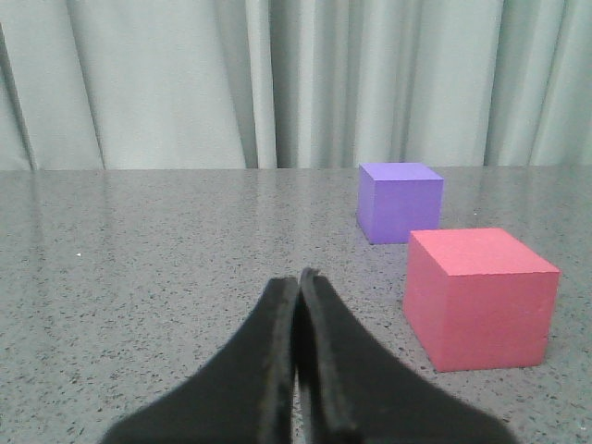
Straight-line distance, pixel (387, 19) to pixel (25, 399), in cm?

57.0 centimetres.

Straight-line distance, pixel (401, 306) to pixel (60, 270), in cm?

25.9 centimetres.

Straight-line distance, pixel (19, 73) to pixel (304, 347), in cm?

62.7 centimetres.

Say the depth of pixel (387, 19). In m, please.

0.607 metres.

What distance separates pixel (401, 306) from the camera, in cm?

30.7 centimetres.

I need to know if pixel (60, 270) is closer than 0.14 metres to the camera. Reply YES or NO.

NO.

